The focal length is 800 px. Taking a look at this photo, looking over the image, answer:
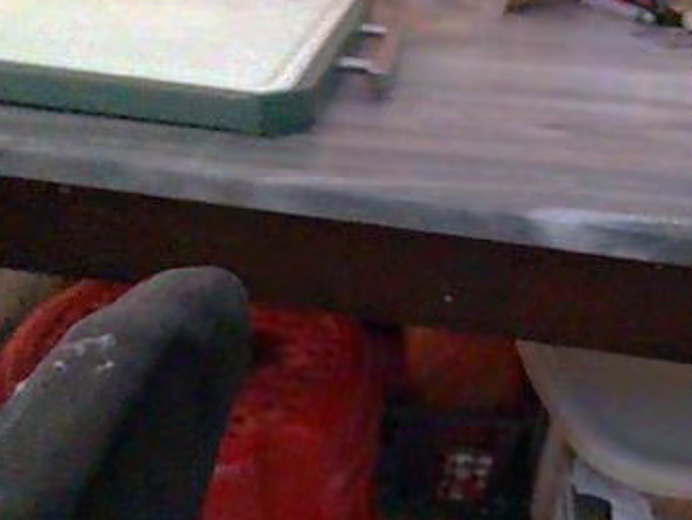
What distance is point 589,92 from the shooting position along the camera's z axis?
499 mm

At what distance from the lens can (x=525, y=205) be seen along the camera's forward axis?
0.354 meters

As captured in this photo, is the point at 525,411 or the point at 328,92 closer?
the point at 328,92

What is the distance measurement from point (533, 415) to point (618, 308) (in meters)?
0.623

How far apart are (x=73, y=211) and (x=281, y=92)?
10.9cm

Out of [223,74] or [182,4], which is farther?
[182,4]

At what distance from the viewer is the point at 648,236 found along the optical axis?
0.335 metres

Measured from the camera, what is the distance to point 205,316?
8.9cm

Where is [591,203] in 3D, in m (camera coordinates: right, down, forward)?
(0.115, -0.026, 0.359)

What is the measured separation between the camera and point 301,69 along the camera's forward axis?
431mm

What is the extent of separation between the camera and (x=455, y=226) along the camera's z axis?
1.122 ft

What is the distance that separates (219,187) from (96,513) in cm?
29.6

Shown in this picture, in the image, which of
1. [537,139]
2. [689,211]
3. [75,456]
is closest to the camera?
[75,456]

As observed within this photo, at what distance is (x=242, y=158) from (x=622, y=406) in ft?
1.995

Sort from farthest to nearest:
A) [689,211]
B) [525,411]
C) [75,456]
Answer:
[525,411]
[689,211]
[75,456]

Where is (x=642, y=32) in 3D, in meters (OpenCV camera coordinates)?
(0.251, -0.194, 0.648)

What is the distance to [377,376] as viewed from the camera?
0.687 m

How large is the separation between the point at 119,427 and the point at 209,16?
484 mm

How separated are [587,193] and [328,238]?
0.411 feet

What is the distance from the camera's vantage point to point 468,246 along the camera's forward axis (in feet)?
1.121

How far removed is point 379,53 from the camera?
0.515 meters

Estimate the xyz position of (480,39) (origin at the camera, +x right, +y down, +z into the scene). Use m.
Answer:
(0.103, -0.167, 0.596)

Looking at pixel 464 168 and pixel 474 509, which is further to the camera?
pixel 474 509
